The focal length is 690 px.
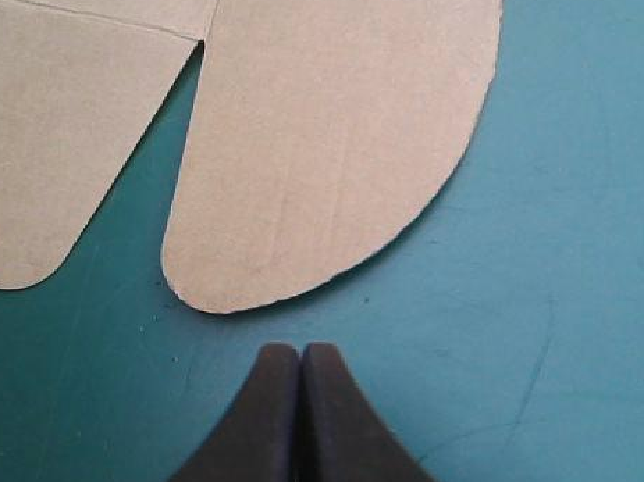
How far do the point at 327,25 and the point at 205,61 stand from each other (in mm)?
43

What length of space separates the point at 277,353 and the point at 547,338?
0.392 ft

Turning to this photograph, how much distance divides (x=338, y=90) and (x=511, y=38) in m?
0.062

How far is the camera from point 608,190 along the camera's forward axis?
219mm

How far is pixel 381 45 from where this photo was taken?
22.9 cm

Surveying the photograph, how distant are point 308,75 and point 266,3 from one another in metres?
0.031

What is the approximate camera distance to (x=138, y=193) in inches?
8.56

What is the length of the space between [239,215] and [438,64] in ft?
0.272

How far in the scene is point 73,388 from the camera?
0.203 metres

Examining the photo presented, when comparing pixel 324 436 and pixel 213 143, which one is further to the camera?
pixel 213 143

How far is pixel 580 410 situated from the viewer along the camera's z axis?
202 millimetres

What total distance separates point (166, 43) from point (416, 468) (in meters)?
0.180

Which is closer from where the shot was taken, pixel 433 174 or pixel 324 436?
pixel 324 436

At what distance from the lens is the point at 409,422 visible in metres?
0.202

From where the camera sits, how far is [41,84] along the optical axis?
220 millimetres

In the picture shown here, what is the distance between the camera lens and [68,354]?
0.673ft

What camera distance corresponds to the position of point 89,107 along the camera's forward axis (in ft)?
0.719

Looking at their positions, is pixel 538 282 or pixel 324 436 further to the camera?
pixel 538 282

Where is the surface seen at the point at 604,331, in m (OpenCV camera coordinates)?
(0.082, 0.026, 0.208)

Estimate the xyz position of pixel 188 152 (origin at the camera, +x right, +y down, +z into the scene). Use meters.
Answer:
(-0.043, -0.029, 0.220)

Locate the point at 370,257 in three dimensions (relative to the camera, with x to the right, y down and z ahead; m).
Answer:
(0.015, 0.005, 0.214)
